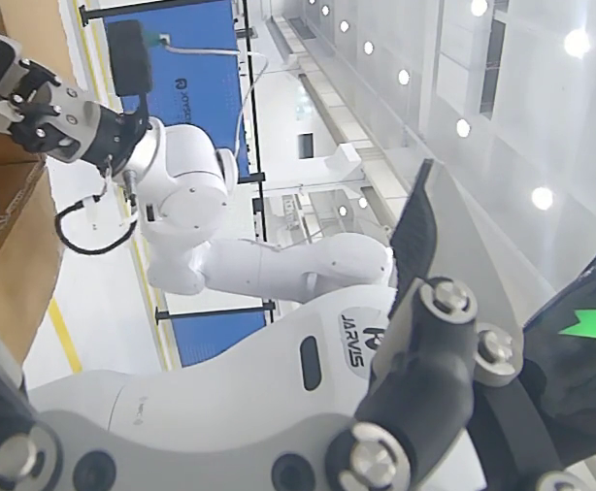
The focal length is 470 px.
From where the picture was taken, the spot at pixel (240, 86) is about 3.15 m away.
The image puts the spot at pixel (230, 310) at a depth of 4.12 m.
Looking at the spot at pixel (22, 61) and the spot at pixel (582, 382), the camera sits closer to the spot at pixel (22, 61).
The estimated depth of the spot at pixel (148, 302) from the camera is 4.08 m.
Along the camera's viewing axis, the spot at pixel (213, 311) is 4.13 m out.
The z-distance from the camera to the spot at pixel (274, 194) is 7.58 m.
